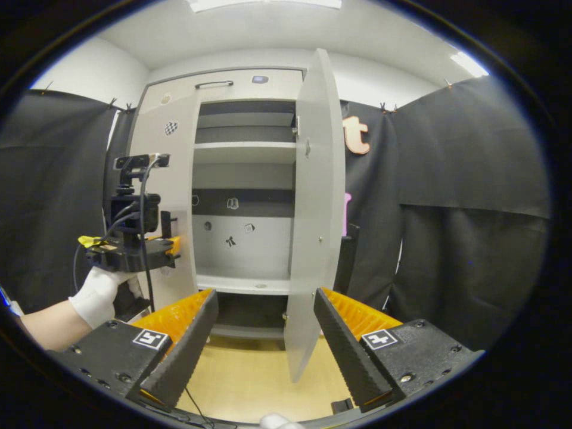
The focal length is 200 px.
the tall grey double-door shoe cabinet at (234,89) distance from viewpoint	418 mm
farther one between pixel (367,279) and pixel (325,175)	Pixel (367,279)
3D distance between pixel (304,323) and the tall grey double-door shoe cabinet at (234,89)	666 mm
pixel (409,148) distance from viewpoint	963 mm
range pixel (325,175) to pixel (276,269)	619 mm
pixel (304,323) range from camera	301 mm
line length pixel (213,345) to pixel (367,279)	985 mm
further back: pixel (276,269) or pixel (237,155)	Pixel (276,269)
